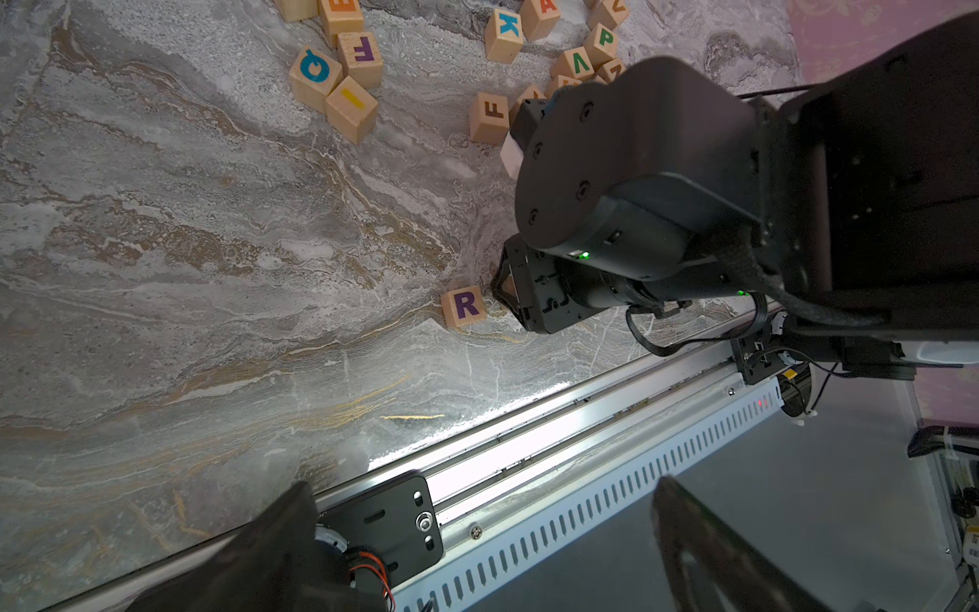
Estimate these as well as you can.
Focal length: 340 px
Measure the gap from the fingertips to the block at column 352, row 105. 28.8 cm
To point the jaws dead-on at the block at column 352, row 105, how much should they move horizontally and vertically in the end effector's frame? left: 10.7 cm; up: 9.5 cm
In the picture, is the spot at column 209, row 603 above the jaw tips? no
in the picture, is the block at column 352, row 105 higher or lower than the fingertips higher
